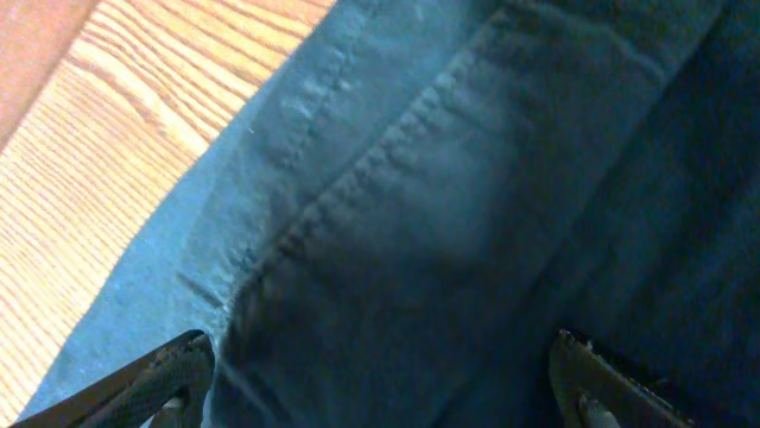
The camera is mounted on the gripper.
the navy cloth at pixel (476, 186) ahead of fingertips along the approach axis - 2.8 centimetres
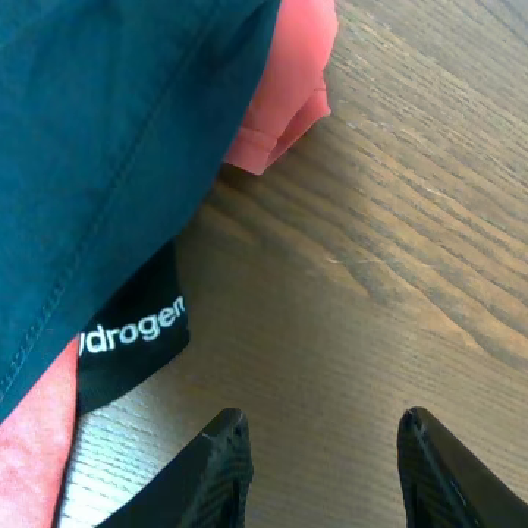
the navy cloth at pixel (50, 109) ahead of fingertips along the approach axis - 8.8 centimetres
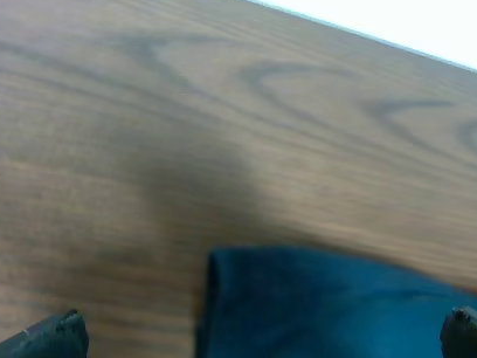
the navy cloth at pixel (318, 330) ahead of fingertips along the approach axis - 8.9 centimetres
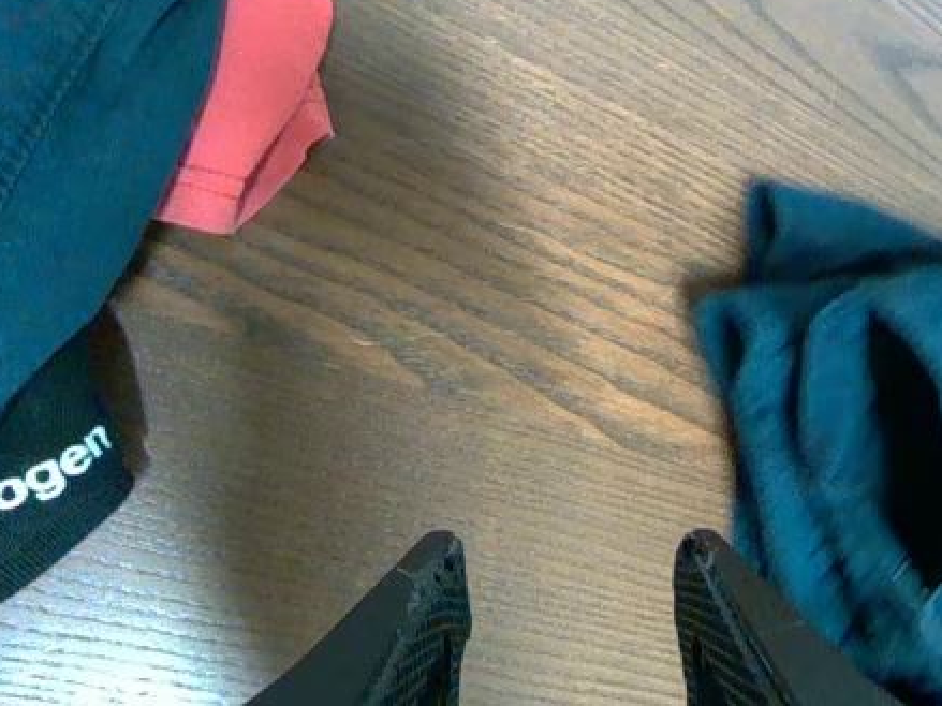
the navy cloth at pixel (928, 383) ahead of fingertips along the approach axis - 19.8 centimetres
